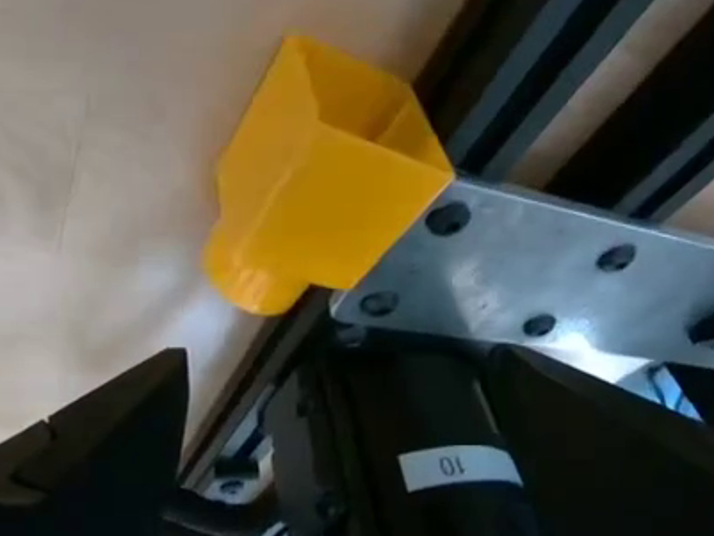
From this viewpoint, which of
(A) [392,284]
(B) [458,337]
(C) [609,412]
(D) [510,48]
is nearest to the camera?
(C) [609,412]

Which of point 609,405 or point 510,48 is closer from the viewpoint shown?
point 609,405

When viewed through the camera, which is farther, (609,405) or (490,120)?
(490,120)

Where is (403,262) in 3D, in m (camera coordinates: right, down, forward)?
(0.010, -0.001, 0.133)

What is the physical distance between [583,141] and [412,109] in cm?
5.3

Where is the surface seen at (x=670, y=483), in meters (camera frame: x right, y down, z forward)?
(0.034, 0.024, 0.068)

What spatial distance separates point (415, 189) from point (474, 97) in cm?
2.2

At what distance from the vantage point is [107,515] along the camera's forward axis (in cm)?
6.7

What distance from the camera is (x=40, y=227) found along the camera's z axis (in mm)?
132

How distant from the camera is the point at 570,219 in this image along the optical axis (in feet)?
0.45

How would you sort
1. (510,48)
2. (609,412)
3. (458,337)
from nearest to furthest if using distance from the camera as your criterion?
(609,412) → (510,48) → (458,337)

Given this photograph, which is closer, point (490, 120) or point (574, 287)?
point (490, 120)

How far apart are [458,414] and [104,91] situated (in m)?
0.12

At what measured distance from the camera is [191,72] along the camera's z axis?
0.11m

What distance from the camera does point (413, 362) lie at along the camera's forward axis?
0.17m

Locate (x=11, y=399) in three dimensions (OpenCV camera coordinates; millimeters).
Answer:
(-120, 46, 185)

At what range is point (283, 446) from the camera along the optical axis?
6.54 inches

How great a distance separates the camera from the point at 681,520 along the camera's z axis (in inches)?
2.62

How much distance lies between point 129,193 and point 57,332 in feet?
0.20

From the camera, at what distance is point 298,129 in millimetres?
97

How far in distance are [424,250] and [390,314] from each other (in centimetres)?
2.3

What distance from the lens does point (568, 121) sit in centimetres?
14.0
